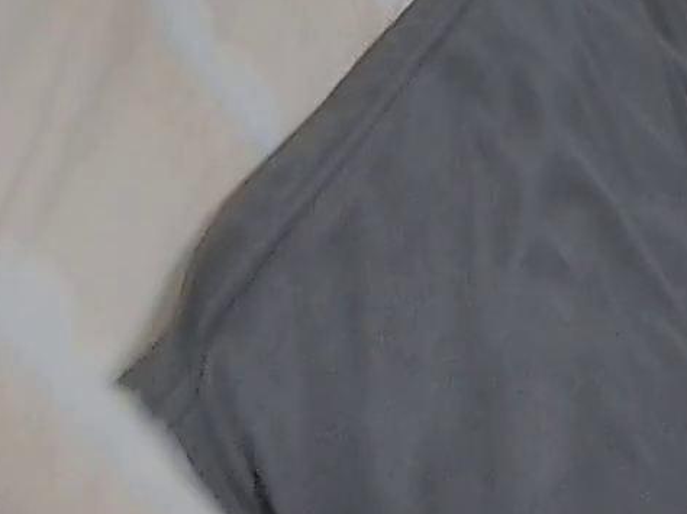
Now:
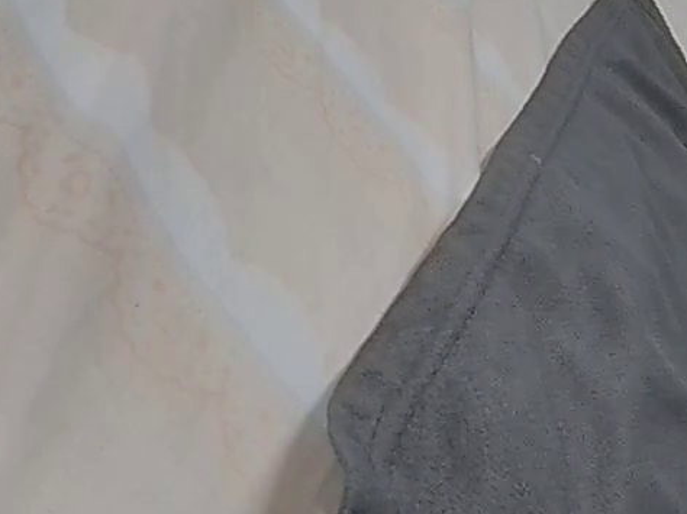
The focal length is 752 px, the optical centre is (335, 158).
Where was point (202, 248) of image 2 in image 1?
[192, 30]
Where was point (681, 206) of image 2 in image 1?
[616, 32]
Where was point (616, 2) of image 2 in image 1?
out of view
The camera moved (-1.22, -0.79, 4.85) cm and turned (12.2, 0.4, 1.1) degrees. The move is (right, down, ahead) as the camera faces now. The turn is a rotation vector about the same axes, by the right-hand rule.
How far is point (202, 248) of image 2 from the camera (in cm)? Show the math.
Match in image 1: (192, 30)
Lens distortion: small
Corrected for the turn = (192, 30) rotated by (-12.2, -0.4, -1.1) degrees = (188, 194)
Disparity in y = 194 − 248 = -54 px
Pixels from centre = 194 − 158 = 36 px
Depth = (focal length × move down − pixels from centre × move ahead) ÷ disparity = (752 × (-0.79) − 36 × 4.85) ÷ (-54) = (-594.08 − 174.6) ÷ (-54) = -768.68 ÷ (-54) = 14.2 cm
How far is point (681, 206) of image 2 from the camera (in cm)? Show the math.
Match in image 1: (616, 32)
Lens distortion: too large to triangulate
Depth ≈ 27.4 cm
